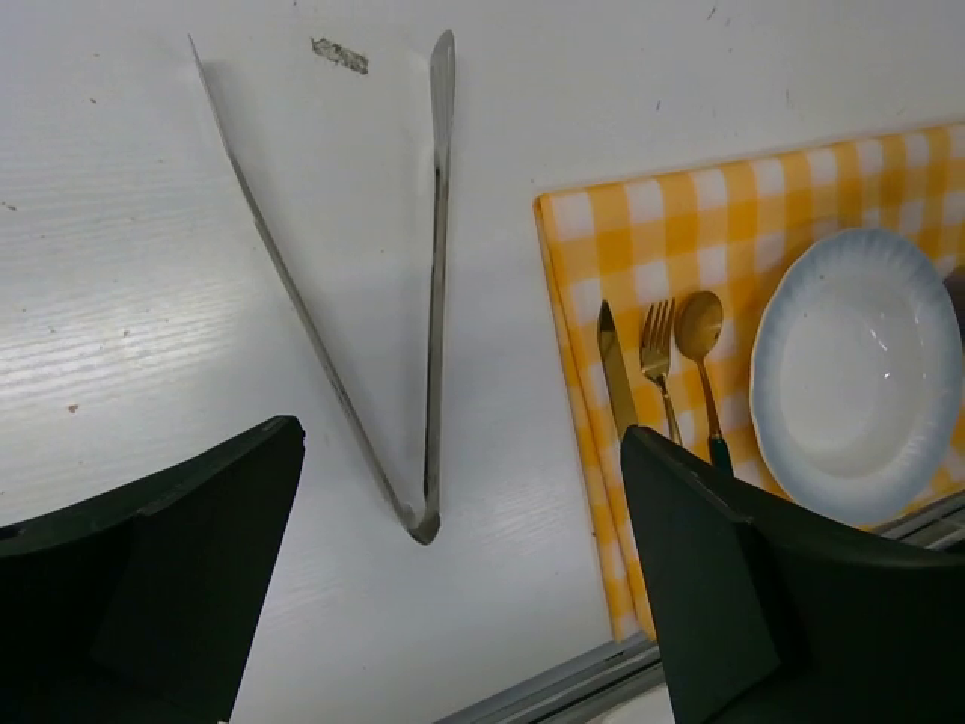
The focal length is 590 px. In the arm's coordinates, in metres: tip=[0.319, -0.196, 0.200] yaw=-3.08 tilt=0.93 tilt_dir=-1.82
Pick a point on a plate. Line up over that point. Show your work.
Plate: at (855, 361)
Where the gripper would land: (344, 394)
Error right in the image ≈ 0.380 m
Error up in the image ≈ 0.019 m
Image right, in the arm's axes = (cos(yaw), sin(yaw)) = (cos(-3.08), sin(-3.08)) = (-0.998, -0.062)
Image up, in the arm's axes = (-sin(yaw), cos(yaw)) = (0.062, -0.998)
Move = error right × image right + error up × image up = 0.380 × (-0.998, -0.062) + 0.019 × (0.062, -0.998) = (-0.378, -0.043) m
Target = tip + move = (0.319, -0.196) + (-0.378, -0.043) = (-0.059, -0.239) m
Length of the move = √((-0.378)² + (-0.043)²) = 0.380 m
Lined up to begin with (within 0.02 m)? 0.380 ≥ 0.02, so no
